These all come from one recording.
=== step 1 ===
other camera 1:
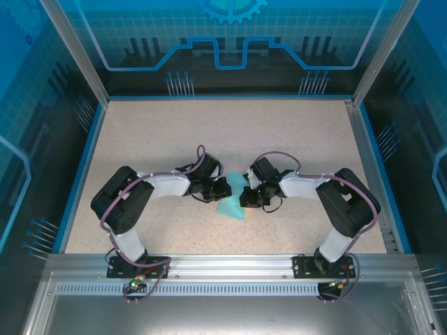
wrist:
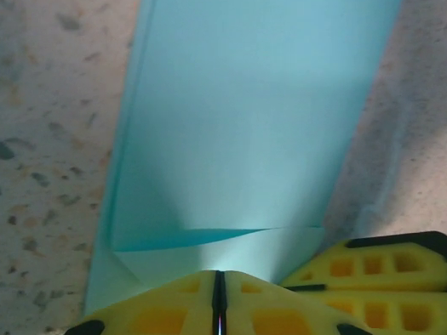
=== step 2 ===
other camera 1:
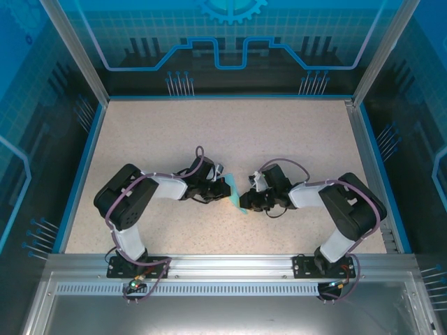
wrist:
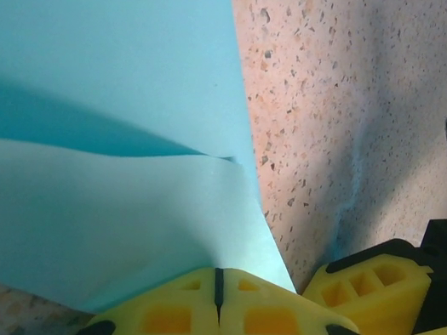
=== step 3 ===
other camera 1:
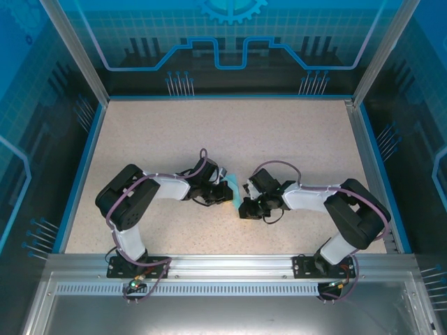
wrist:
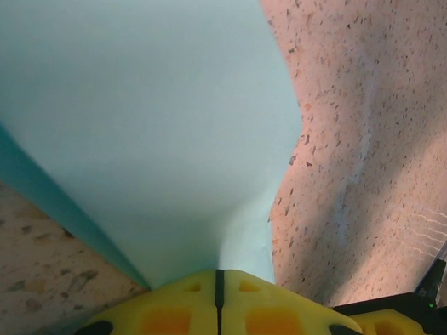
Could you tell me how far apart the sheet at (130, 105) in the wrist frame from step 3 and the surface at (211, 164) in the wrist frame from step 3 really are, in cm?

2.7 centimetres.

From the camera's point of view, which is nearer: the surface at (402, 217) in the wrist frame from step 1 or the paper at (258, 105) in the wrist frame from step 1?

The paper at (258, 105) in the wrist frame from step 1.

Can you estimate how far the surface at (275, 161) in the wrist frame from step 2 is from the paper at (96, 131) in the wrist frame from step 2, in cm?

6.3 centimetres.

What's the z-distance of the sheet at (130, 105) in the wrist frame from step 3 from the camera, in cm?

6.4 centimetres.

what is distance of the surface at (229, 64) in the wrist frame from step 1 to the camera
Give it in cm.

8.6 centimetres.

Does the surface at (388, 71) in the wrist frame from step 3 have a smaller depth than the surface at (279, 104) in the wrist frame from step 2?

No.

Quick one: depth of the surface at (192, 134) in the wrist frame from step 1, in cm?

8.6 centimetres.

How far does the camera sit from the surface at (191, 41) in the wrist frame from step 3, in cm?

7.0 centimetres.

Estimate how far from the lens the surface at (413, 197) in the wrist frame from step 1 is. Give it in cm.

20.7 centimetres.

